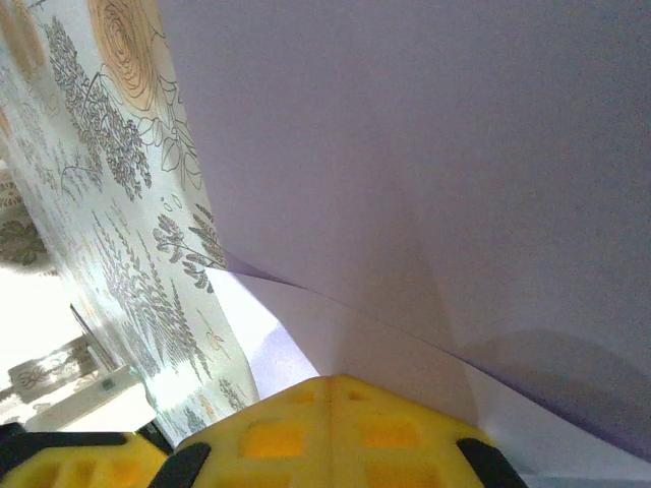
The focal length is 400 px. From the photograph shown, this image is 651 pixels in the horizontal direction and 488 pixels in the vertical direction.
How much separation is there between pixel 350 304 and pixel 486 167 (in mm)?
40

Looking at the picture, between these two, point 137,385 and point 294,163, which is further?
point 137,385

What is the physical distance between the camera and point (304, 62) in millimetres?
61

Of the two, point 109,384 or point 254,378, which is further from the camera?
point 109,384

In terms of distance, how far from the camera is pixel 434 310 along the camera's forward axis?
62 millimetres

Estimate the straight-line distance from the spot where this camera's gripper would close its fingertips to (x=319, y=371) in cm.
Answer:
0.7

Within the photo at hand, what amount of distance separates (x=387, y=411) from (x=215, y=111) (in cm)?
7.0

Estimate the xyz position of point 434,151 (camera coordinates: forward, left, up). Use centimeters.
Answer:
(5.1, -1.4, 1.2)

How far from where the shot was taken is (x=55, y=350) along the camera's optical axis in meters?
0.630

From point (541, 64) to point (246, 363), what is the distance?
4.83 inches

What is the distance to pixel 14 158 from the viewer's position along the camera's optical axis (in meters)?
0.390

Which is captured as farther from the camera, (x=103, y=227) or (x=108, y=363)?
(x=108, y=363)

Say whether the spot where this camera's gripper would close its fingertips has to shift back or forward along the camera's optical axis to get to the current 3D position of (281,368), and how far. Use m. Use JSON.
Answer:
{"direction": "forward", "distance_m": 0.019}

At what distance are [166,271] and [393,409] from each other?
0.119m

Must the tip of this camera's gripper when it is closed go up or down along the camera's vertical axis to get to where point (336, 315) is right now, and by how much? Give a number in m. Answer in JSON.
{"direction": "up", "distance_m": 0.021}

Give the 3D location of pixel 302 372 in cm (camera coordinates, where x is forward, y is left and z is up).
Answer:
(10.4, 0.7, -3.4)

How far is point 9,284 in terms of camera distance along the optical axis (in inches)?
22.20

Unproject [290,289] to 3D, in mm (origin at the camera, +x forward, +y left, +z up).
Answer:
(92, 9, -10)

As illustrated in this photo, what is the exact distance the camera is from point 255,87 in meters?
0.073

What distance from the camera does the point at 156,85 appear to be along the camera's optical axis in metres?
0.102

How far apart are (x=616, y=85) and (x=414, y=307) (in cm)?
4.0

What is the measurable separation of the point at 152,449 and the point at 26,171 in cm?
34.2

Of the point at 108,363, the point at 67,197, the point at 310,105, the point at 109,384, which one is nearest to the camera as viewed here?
the point at 310,105

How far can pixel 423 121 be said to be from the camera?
0.050 metres

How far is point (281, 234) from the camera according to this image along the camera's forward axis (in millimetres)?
86

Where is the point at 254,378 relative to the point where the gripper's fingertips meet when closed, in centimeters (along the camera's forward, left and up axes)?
(3.7, 2.5, -0.9)

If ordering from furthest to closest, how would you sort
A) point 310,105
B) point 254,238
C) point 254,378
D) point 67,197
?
1. point 67,197
2. point 254,378
3. point 254,238
4. point 310,105
